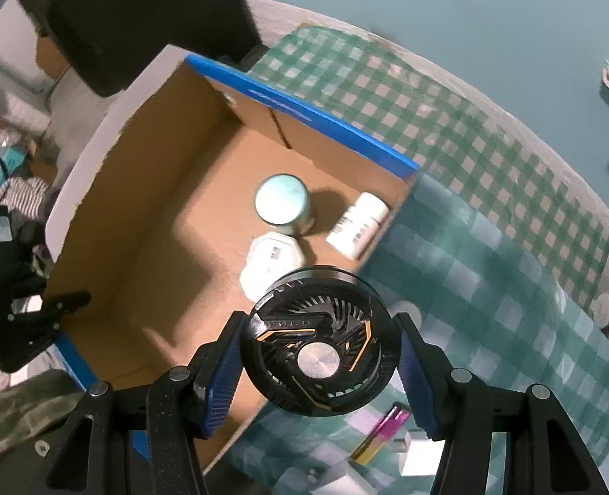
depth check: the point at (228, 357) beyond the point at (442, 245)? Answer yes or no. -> no
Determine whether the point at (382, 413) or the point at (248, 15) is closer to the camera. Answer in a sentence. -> Looking at the point at (382, 413) and the point at (248, 15), what sits nearer the lens is the point at (382, 413).
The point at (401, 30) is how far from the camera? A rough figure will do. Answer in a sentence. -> From the viewpoint of this photo, the point at (401, 30) is 21 inches away.
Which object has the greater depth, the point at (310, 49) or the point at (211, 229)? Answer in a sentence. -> Of the two, the point at (310, 49) and the point at (211, 229), the farther is the point at (310, 49).
